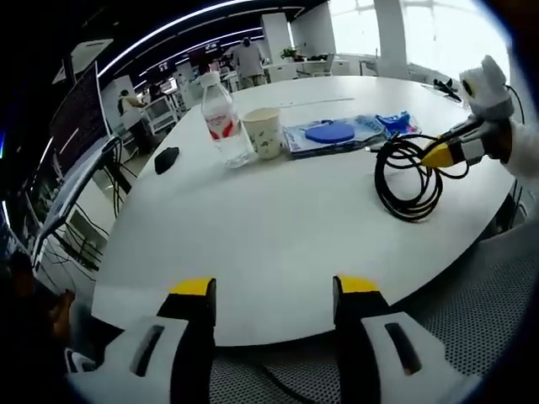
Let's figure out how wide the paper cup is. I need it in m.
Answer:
About 0.053 m
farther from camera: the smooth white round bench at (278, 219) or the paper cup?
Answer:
The paper cup
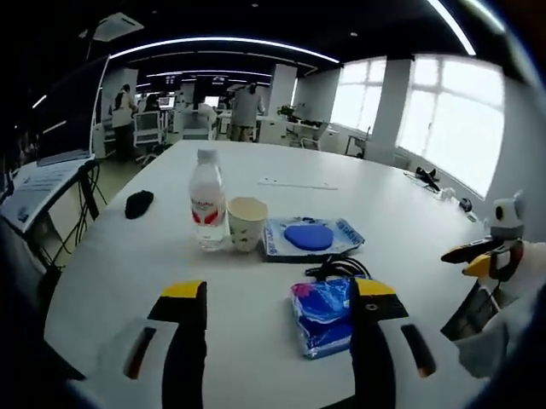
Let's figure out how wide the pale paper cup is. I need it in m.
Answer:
About 0.054 m
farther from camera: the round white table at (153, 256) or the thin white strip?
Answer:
The thin white strip
